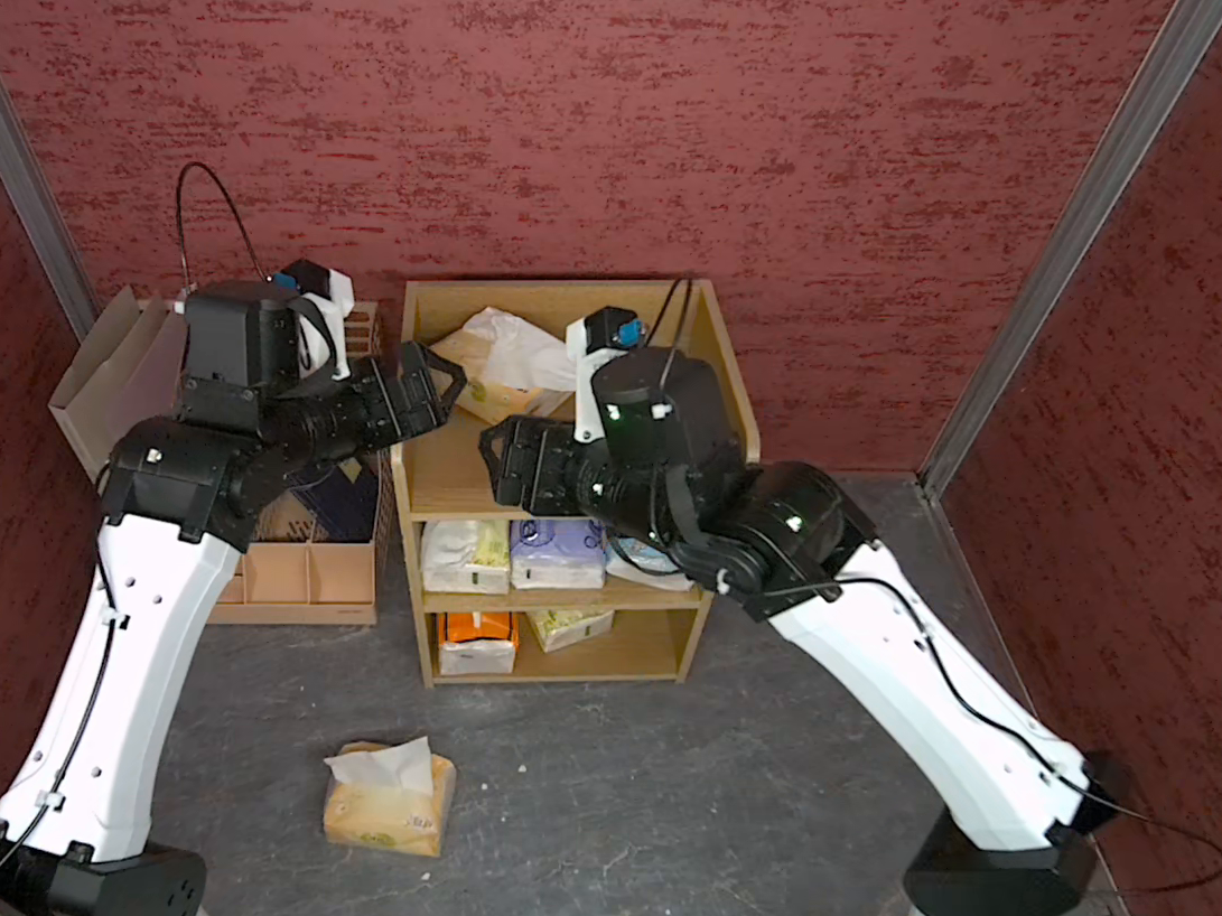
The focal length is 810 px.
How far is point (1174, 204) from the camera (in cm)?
83.0
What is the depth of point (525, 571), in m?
0.862
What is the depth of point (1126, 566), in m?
0.894
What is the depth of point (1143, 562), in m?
0.868
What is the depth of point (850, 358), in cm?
111.1
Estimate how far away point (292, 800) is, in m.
0.912
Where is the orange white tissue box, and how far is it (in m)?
(474, 644), 0.945 m
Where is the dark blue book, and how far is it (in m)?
(341, 513), 1.064 m
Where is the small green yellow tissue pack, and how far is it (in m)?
(580, 625), 0.989 m
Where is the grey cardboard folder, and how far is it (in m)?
(74, 407), 0.869 m
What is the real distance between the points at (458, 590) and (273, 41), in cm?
58.4
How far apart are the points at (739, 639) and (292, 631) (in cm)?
58.1
